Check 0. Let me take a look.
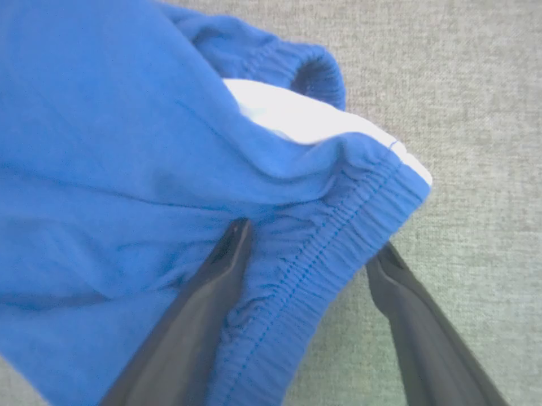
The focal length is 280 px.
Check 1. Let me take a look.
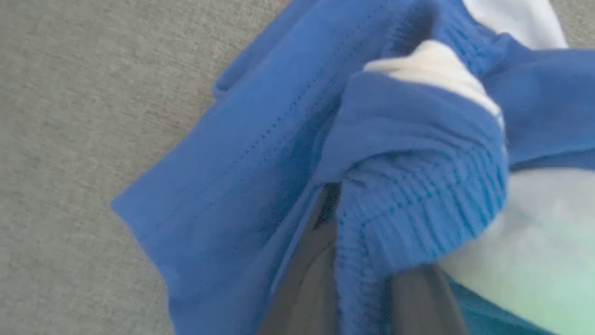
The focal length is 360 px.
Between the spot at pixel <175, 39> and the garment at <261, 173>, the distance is 5.1 centimetres.
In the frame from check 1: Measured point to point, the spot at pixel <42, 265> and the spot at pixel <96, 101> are 5.7 centimetres apart.
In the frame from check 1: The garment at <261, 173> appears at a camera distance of 11.5 centimetres.
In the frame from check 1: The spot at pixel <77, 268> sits 12.9 centimetres from the camera.
